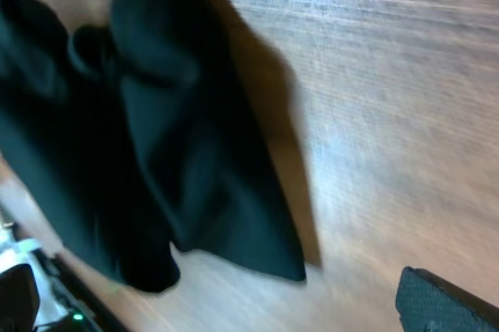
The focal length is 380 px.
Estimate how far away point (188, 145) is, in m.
0.16
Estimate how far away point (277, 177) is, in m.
0.18
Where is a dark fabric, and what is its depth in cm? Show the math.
Pixel: (111, 105)
Opposite edges: (25, 182), (244, 98)
Size in the image = sqrt((244 - 25)^2 + (182 - 98)^2) = 235 px
Real size ≈ 11.5 cm
Depth = focal length * real size / size in the image = 380 * 11.5 / 235 = 18.6 cm
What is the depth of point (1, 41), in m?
0.20
